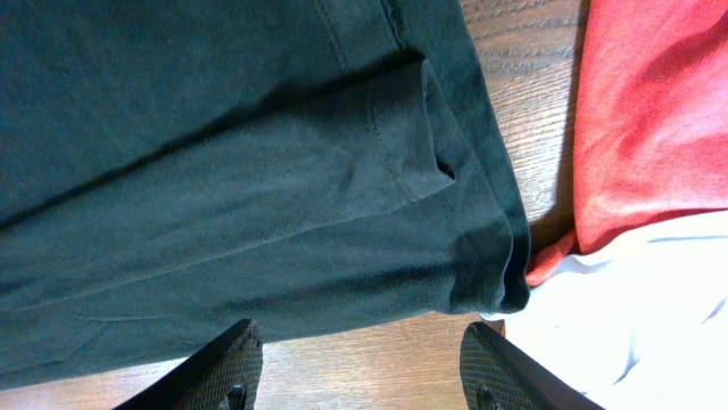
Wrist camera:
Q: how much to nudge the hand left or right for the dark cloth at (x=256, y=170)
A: 5.3 cm left
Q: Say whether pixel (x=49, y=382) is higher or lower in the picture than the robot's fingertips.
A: lower
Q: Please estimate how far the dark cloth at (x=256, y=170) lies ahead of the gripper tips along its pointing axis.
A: 10.3 cm
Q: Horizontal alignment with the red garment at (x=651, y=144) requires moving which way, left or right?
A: right
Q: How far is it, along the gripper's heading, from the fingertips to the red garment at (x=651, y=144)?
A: 6.3 cm
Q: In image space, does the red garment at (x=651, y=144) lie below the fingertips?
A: no
